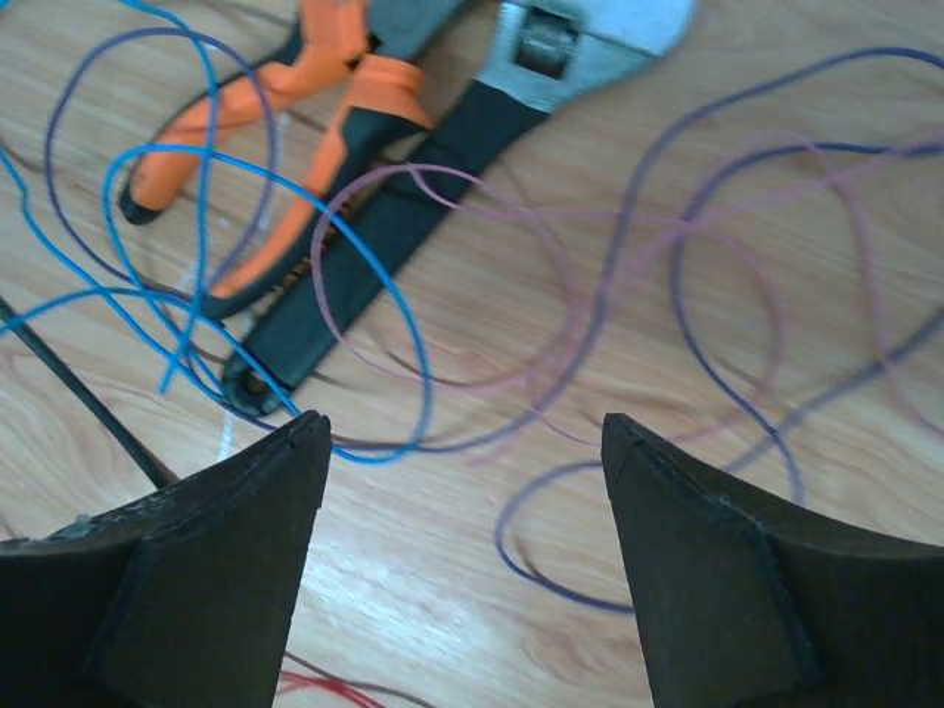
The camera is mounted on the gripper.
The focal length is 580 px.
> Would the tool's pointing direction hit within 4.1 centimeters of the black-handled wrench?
no
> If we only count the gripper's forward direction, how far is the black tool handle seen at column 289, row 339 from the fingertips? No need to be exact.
4 centimeters
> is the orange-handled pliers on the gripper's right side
no
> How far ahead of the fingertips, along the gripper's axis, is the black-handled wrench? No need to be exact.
8 centimeters
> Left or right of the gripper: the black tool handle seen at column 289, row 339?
left
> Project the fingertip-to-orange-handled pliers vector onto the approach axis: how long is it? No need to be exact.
8 centimeters
